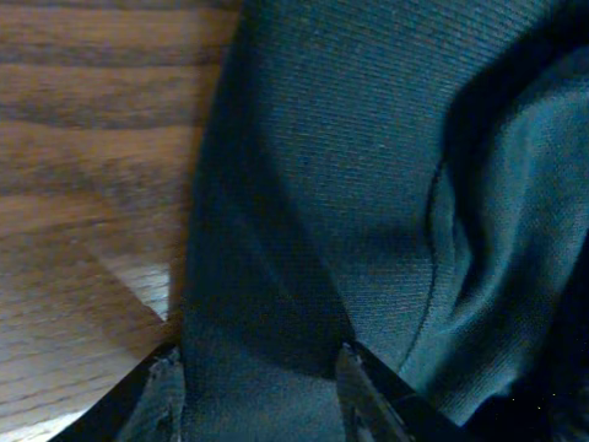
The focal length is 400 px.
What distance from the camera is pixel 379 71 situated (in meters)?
0.08

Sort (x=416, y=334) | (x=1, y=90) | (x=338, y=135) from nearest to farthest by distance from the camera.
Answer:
(x=1, y=90)
(x=338, y=135)
(x=416, y=334)

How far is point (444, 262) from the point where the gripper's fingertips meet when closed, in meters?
0.05

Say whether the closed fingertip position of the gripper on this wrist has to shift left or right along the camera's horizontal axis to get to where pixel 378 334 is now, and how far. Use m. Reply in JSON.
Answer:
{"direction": "right", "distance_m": 0.030}

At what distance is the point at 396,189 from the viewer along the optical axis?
0.10 meters

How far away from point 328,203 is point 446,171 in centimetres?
3.1

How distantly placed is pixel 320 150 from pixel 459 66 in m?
0.04

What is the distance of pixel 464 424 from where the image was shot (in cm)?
12.8

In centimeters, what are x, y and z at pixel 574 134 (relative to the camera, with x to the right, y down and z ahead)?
(6.6, -2.1, 10.0)

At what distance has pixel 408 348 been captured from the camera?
111mm

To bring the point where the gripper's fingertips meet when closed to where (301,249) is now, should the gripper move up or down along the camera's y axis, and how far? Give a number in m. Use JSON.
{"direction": "up", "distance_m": 0.027}

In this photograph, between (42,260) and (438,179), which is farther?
(438,179)

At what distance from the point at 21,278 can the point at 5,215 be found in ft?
0.04

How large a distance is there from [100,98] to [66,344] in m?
0.05

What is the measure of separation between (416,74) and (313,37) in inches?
0.96

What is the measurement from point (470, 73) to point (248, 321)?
0.07 metres

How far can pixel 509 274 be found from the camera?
4.43 inches

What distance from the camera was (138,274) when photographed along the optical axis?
0.274 feet

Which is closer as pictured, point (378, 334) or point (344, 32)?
point (344, 32)

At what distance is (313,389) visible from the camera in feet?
0.34

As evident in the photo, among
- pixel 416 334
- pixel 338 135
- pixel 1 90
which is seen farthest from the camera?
pixel 416 334

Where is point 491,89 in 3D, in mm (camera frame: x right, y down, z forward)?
(44, -29, 92)

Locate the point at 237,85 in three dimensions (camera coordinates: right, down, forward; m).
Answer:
(-0.011, -0.026, 0.076)

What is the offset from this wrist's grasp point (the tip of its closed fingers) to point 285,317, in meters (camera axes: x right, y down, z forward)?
(0.006, -0.011, 0.000)

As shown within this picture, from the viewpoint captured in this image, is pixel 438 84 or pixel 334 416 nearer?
pixel 438 84

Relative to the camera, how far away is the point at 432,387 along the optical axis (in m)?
0.12

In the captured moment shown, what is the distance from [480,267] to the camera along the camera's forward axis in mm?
107
